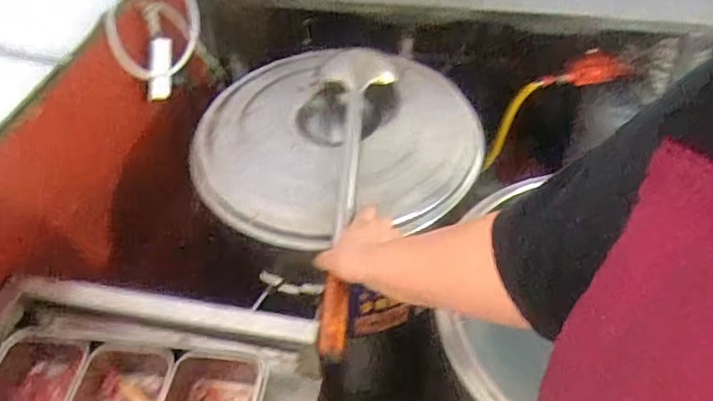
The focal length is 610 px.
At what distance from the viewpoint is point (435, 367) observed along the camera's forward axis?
1314mm

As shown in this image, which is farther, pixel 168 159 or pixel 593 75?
pixel 593 75

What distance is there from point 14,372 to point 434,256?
0.564 m

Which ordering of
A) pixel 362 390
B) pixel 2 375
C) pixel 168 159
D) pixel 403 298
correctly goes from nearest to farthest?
pixel 403 298 → pixel 2 375 → pixel 168 159 → pixel 362 390

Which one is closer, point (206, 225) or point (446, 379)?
point (206, 225)

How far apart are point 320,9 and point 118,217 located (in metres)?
0.554

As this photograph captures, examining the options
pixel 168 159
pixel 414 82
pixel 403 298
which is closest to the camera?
pixel 403 298

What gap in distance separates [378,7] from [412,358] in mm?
725

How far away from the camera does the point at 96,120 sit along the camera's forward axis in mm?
969

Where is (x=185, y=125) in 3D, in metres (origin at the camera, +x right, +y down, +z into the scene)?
(-0.309, -0.135, 1.108)

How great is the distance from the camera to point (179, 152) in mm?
1121

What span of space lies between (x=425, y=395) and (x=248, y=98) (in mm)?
753

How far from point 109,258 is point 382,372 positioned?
1.888 feet

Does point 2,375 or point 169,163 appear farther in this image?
point 169,163

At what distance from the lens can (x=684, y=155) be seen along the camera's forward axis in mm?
227

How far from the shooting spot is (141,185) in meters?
1.069

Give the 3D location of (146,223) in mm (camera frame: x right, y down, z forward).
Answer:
(-373, 40, 1090)

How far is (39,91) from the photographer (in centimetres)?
88.0

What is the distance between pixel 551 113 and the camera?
4.652 feet

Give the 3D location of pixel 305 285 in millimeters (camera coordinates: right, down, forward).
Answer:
(-72, 121, 871)

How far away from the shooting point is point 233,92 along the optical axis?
3.211ft

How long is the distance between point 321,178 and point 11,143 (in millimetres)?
452

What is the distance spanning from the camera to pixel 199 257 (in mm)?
1127
